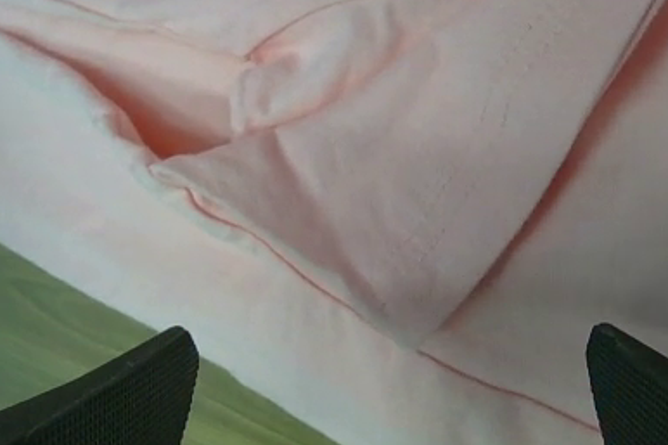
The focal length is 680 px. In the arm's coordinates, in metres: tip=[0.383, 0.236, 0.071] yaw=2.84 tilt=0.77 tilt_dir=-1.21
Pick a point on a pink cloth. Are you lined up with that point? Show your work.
Pink cloth: pixel (346, 44)
Where the gripper would land, going straight down: (489, 274)
Error right in the image ≈ -0.045 m
Error up in the image ≈ 0.063 m
Image right, in the arm's axes = (cos(yaw), sin(yaw)) = (cos(2.84), sin(2.84)) = (-0.955, 0.297)
Image up, in the arm's axes = (-sin(yaw), cos(yaw)) = (-0.297, -0.955)
Move = error right × image right + error up × image up = -0.045 × (-0.955, 0.297) + 0.063 × (-0.297, -0.955) = (0.024, -0.074) m
Goal = tip + move = (0.383, 0.236) + (0.024, -0.074) = (0.407, 0.162) m
Length of the move = √(0.024² + (-0.074)²) = 0.078 m
Lined up (within 0.02 m)? 0.078 ≥ 0.02, so no
